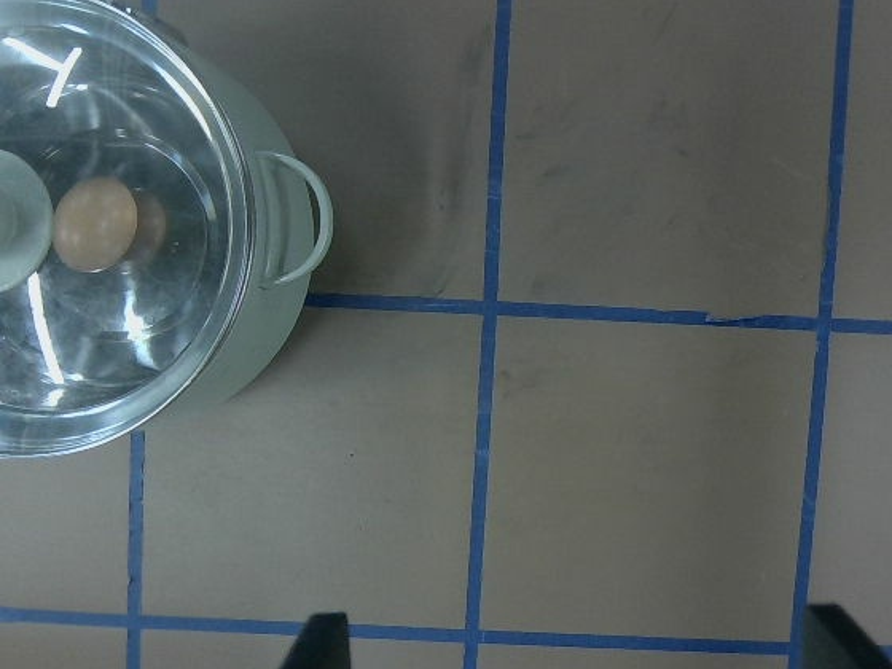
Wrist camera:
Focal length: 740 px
Relative to the gripper's fingertips, the lid is positioned 247 mm to the left, 109 mm up and 295 mm forward.
